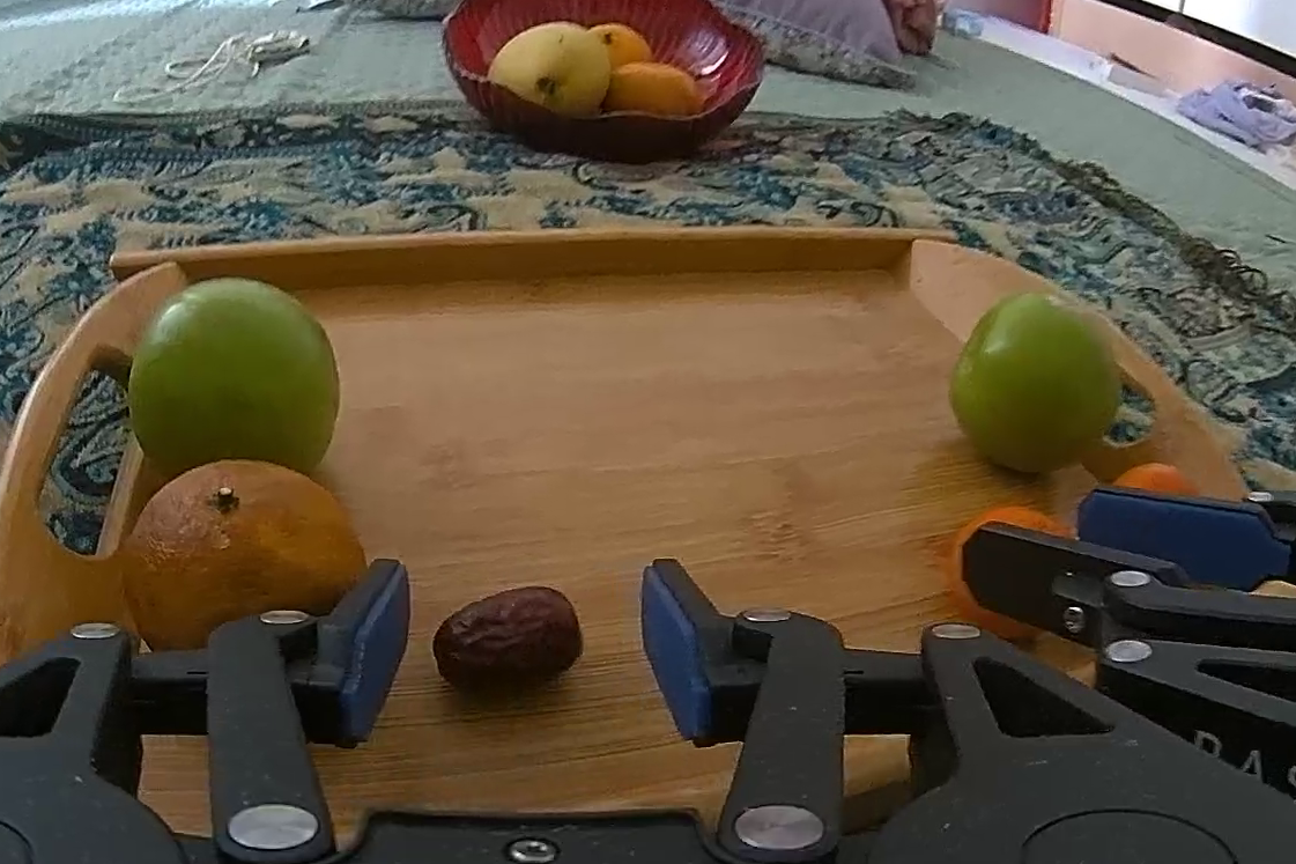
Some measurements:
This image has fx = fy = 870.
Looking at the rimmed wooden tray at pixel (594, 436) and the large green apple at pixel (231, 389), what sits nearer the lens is the large green apple.
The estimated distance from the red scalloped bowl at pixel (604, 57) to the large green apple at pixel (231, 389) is 395 millimetres.
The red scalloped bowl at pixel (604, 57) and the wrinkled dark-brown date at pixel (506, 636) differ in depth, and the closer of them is the wrinkled dark-brown date.
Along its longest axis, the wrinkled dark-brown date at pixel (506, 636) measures 32 millimetres.
